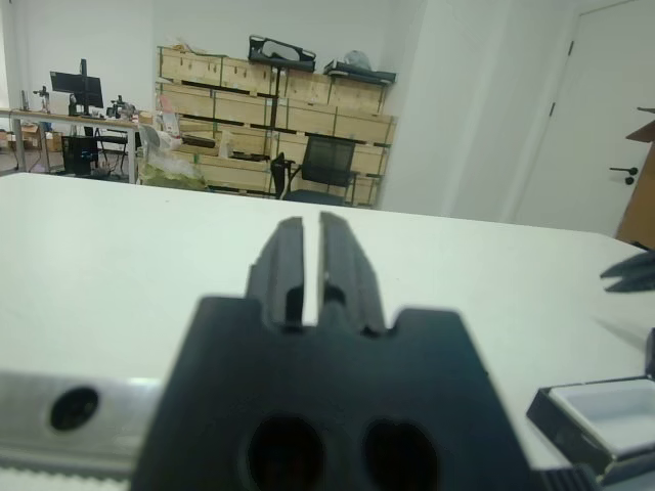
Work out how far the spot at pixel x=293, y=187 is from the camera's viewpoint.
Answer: I'd estimate 107.5 inches.
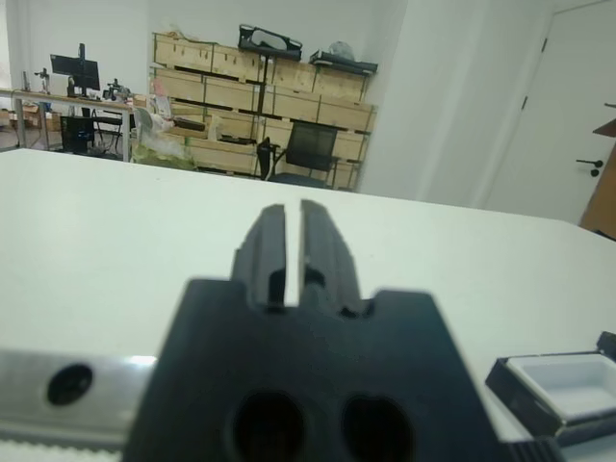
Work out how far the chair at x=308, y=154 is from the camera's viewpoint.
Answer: I'd estimate 103.4 inches.
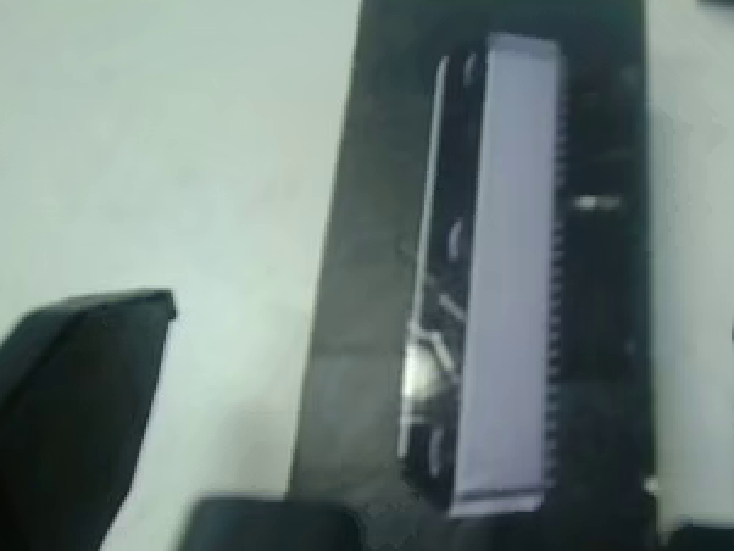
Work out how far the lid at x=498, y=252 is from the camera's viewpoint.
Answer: I'd estimate 4.8 inches.
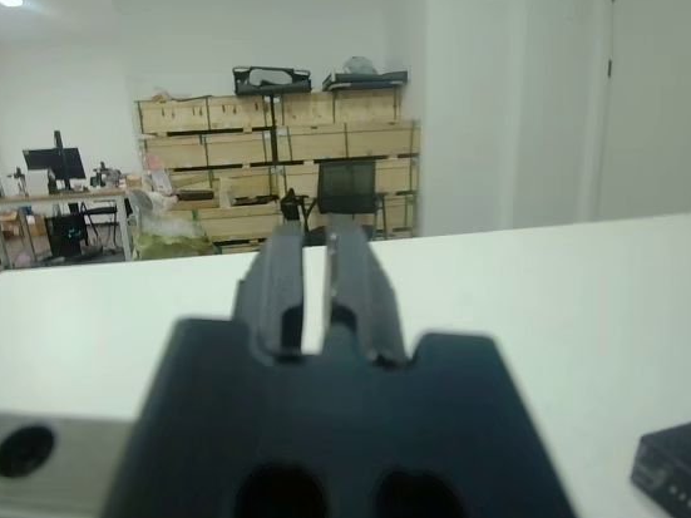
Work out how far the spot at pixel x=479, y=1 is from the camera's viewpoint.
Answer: I'd estimate 95.6 inches.
